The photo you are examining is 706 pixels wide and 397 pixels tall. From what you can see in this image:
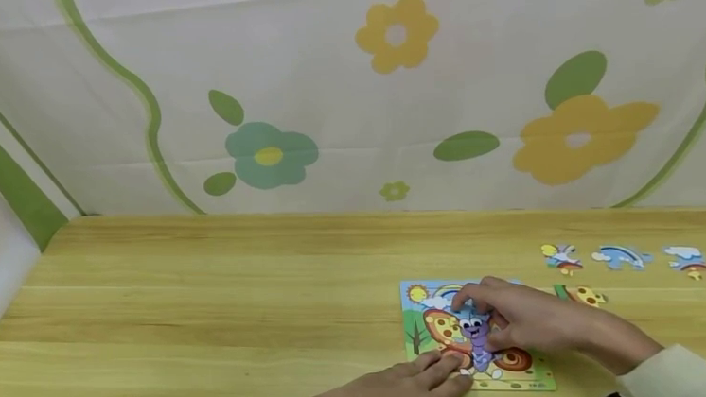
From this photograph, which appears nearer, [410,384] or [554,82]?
[410,384]

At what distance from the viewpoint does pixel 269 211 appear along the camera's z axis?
0.669 metres

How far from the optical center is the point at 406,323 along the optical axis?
0.514 m

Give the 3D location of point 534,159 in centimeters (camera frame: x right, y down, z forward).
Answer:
(22.9, -5.4, 59.0)

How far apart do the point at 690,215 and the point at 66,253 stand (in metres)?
0.882

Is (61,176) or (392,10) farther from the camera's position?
(61,176)

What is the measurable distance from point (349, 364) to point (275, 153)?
0.308m

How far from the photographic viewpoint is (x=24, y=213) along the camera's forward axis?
615 mm

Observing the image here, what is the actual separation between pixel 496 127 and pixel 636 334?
28.6 centimetres

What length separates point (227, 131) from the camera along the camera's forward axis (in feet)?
1.796

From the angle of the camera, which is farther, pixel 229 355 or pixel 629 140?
pixel 629 140

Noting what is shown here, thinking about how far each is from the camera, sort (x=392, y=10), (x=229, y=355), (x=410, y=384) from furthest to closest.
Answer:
(x=229, y=355)
(x=392, y=10)
(x=410, y=384)

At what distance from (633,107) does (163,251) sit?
624mm

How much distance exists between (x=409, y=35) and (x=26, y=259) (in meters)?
0.592

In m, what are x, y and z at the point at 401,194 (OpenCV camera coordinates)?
(0.068, -0.006, 0.642)

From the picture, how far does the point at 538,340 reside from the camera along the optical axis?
41.6 centimetres

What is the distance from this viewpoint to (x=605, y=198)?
64.7cm

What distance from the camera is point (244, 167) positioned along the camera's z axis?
596mm

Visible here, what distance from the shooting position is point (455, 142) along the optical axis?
56.9cm

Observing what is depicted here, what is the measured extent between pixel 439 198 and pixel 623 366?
1.073 ft

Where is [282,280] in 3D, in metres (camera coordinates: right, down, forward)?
(-0.094, 0.121, 0.567)

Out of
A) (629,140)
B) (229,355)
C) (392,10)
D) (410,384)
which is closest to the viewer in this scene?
(410,384)

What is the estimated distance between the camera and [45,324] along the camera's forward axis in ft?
1.689
